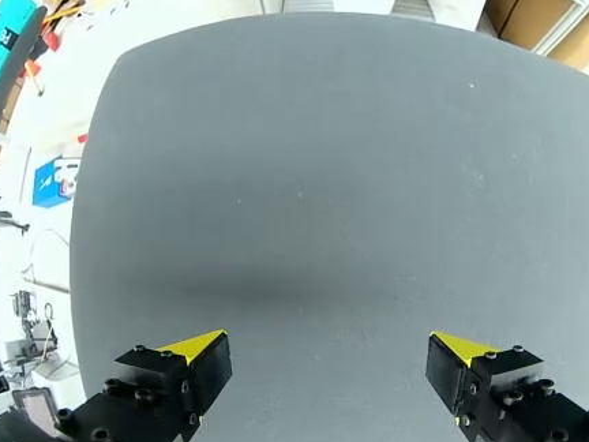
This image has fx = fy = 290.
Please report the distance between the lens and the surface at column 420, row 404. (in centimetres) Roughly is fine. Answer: 19 cm
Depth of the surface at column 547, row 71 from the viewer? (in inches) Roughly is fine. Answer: 8 in
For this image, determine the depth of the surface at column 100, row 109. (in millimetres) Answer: 271 mm
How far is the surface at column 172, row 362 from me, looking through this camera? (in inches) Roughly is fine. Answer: 3 in
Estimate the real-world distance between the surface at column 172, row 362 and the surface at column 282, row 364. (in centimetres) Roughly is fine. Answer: 15 cm
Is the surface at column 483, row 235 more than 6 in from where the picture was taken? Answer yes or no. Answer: Yes
